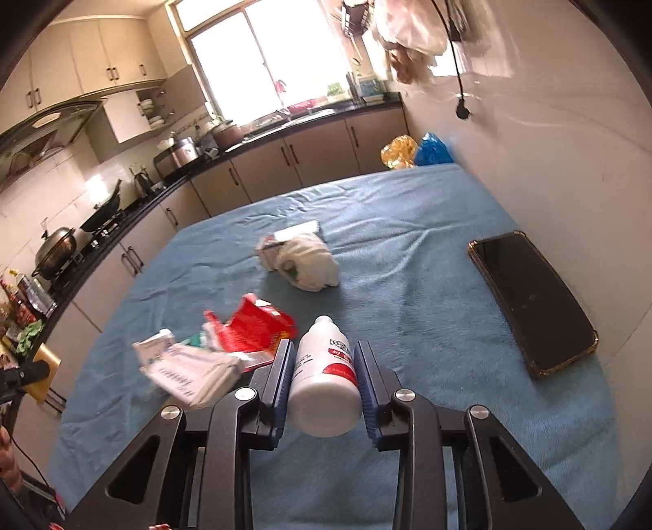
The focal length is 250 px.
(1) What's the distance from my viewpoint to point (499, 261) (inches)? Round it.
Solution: roughly 8 inches
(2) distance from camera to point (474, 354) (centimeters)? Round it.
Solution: roughly 16 centimeters
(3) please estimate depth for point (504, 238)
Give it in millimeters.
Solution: roughly 221 millimeters
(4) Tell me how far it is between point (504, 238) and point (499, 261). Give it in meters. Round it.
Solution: roughly 0.04 meters
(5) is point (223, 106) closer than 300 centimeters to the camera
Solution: yes
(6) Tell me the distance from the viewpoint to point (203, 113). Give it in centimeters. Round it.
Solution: roughly 159 centimeters
